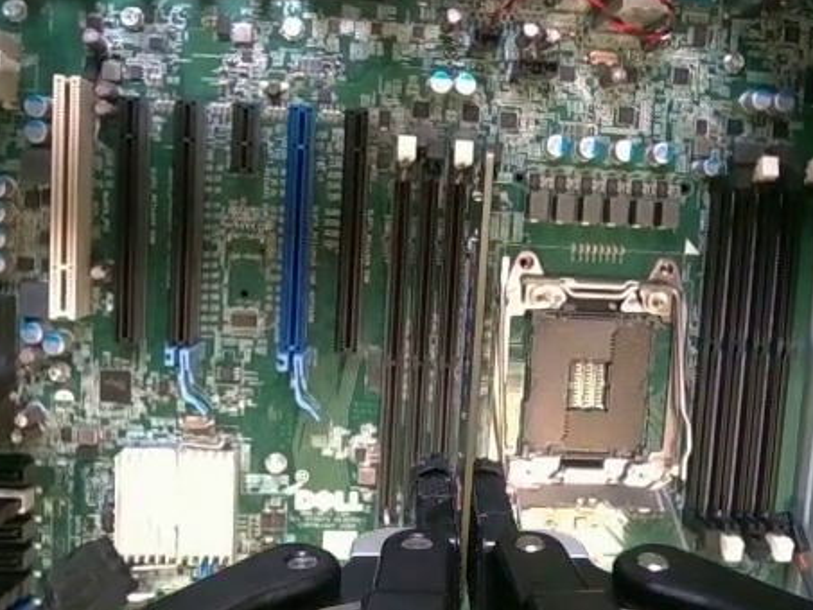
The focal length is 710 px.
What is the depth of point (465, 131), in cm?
26.6
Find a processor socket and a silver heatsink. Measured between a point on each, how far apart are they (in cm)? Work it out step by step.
Processor socket: pixel (591, 381), depth ~ 27.9 cm
Silver heatsink: pixel (178, 503), depth ~ 26.3 cm
Difference in the image plane ~ 16.4 cm
Depth difference = 27.9 - 26.3 = 1.6 cm
Straight-line distance = sqrt(difference in the image plane**2 + depth difference**2) = sqrt(16.4**2 + 1.6**2) = 16.5 cm
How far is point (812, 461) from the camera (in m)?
0.281
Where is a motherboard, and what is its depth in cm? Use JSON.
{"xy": [250, 271], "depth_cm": 26.8}
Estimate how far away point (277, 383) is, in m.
0.272
